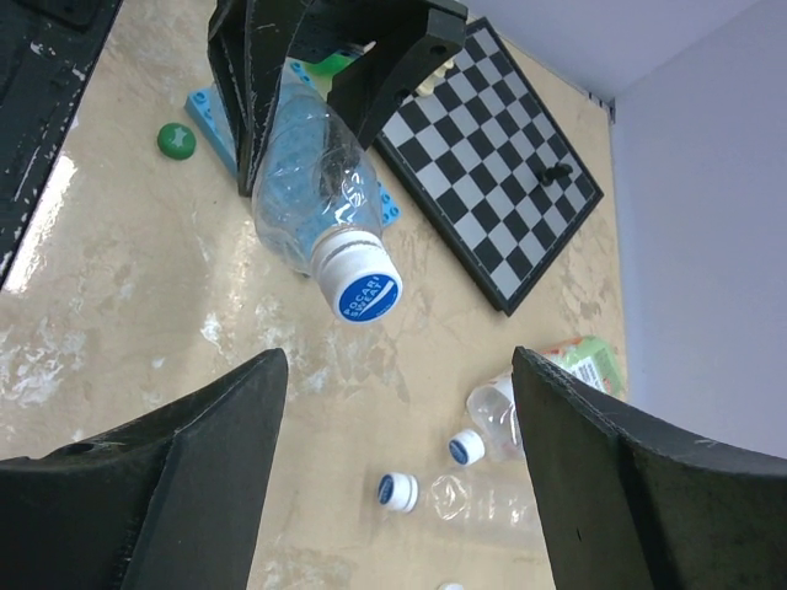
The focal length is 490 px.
The depth of the white cap seen at (353, 269) is 0.18 m.
The distance between the lens and the bottle seen at (487, 509) is 0.43 m.
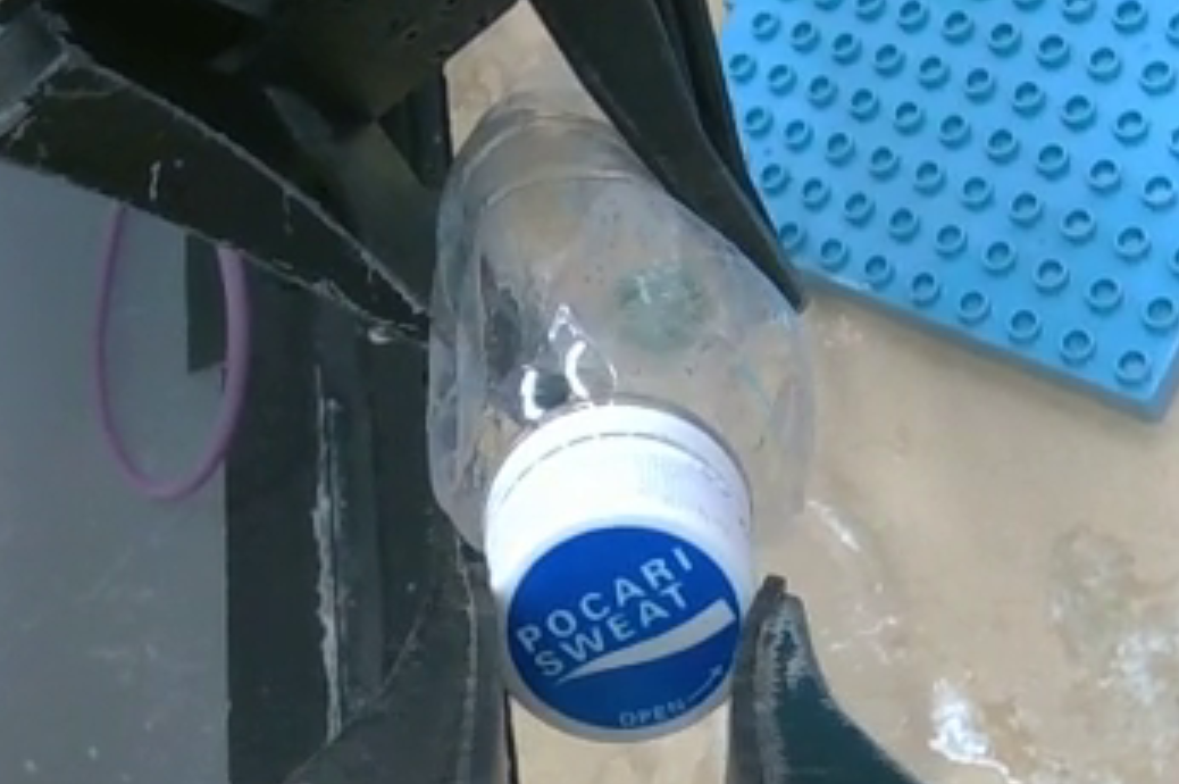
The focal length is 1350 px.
The depth of the white cap seen at (618, 509) is 0.13 m.
The distance between the lens and the labelled bottle seen at (618, 431) is 0.15 m.
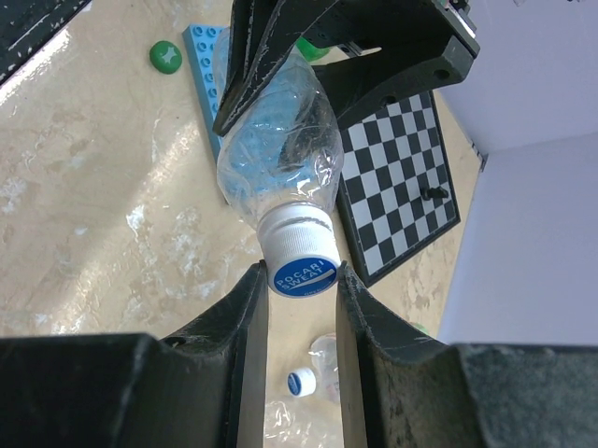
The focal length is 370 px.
The depth of the white cap seen at (295, 233) is 0.14 m.
The distance between the lens and the bottle seen at (281, 154) is 0.16 m.
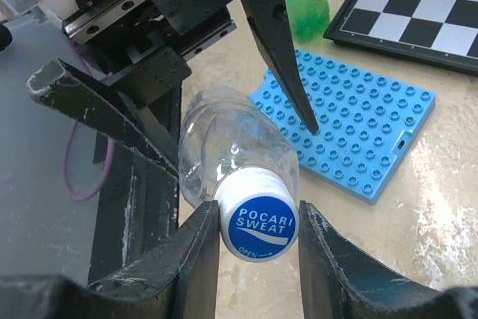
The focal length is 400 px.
The depth of the green bottle seen at (308, 8) is 0.45 m.
The distance between the lens and the labelled bottle seen at (214, 172) is 0.17 m.
